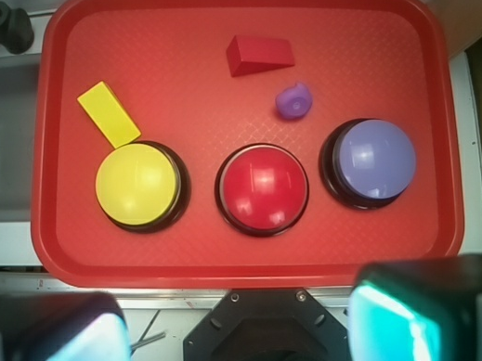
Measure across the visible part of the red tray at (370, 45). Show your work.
Actual span ≈ 41.2 cm
Edges: (35, 135), (455, 135)
Span in the image = 455 - 35 = 420 px
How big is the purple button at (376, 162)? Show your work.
Actual span ≈ 7.1 cm
Edges: (376, 120), (376, 199)
Span in the image = 199 - 120 = 79 px
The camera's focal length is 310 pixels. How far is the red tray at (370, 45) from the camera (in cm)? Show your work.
Depth = focal length * actual span / span in the image = 310 * 41.2 / 420 = 30.4 cm
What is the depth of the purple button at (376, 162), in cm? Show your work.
Depth = focal length * actual span / span in the image = 310 * 7.1 / 79 = 27.9 cm
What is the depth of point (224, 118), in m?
0.303
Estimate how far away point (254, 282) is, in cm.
27.4
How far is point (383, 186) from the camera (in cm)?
26.7
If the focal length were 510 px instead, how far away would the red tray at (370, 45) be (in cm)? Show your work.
Depth = focal length * actual span / span in the image = 510 * 41.2 / 420 = 50.0 cm
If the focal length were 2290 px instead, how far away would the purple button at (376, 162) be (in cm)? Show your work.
Depth = focal length * actual span / span in the image = 2290 * 7.1 / 79 = 205.8 cm
